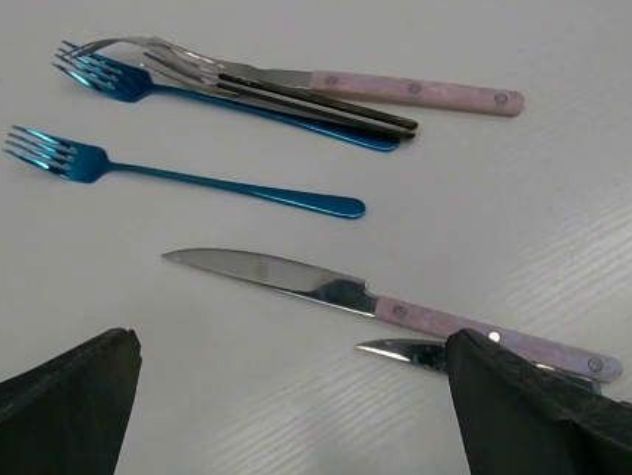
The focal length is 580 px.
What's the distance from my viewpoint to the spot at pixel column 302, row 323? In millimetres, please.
Estimated at 292 mm.

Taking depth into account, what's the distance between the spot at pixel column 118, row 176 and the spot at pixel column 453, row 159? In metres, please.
approx 0.193 m

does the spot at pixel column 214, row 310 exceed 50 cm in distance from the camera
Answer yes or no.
no

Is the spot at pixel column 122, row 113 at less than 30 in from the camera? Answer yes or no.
yes

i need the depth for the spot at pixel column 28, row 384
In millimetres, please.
Roughly 100 mm from the viewpoint.

